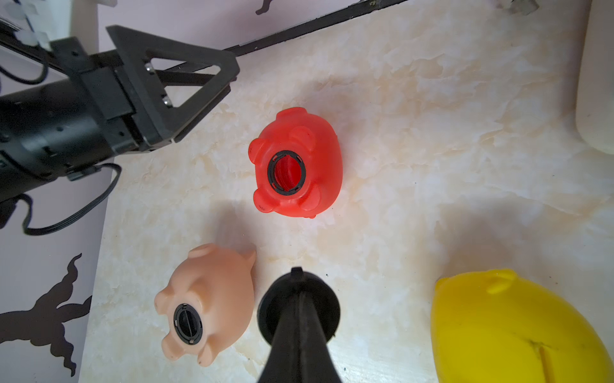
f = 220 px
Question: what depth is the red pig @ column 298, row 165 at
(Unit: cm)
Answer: The red pig @ column 298, row 165 lies at roughly 22.6 centimeters from the camera.

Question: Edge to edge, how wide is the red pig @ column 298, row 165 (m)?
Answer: The width across the red pig @ column 298, row 165 works out to 0.096 meters.

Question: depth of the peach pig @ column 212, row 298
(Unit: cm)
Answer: Measured from the camera, the peach pig @ column 212, row 298 is 23.8 centimeters away.

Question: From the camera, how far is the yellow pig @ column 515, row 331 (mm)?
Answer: The yellow pig @ column 515, row 331 sits 137 millimeters from the camera.

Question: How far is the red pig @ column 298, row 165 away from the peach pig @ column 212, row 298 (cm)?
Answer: From the red pig @ column 298, row 165 to the peach pig @ column 212, row 298 it is 16.7 centimeters.

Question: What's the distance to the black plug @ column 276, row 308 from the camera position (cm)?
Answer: The black plug @ column 276, row 308 appears at a camera distance of 9.0 centimeters.

